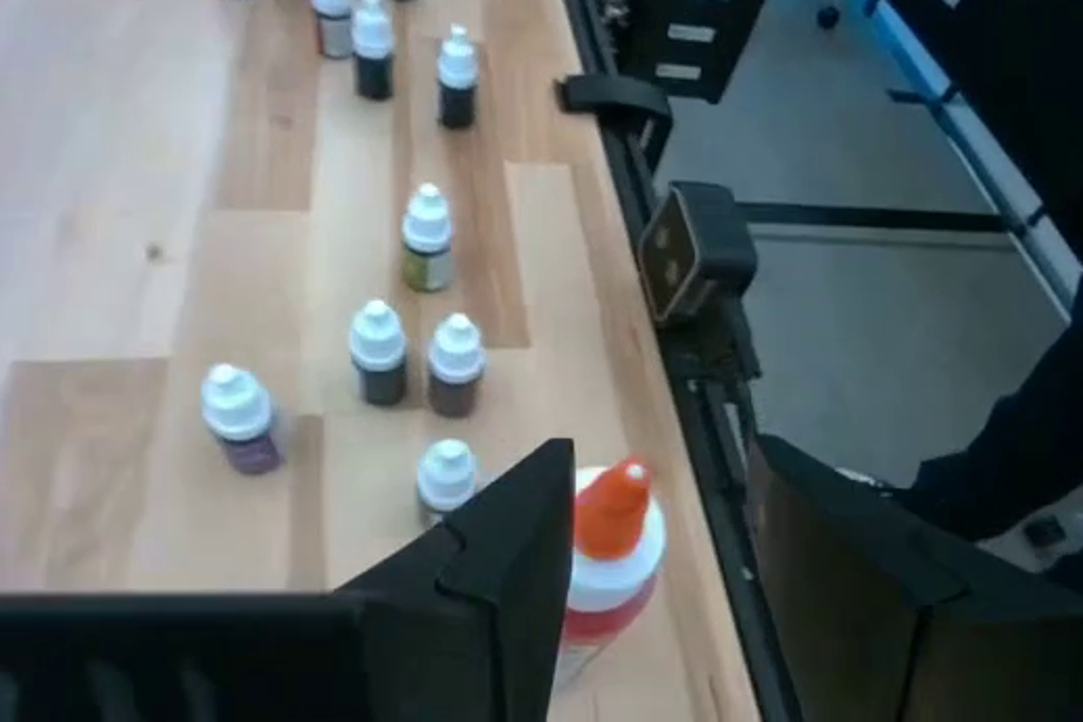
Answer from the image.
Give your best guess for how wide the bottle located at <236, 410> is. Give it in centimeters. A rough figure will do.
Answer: It measures about 2 cm.
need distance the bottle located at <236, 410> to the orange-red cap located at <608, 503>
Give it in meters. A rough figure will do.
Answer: approx 0.13 m
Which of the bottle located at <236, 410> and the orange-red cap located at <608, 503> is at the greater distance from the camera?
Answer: That would be the bottle.
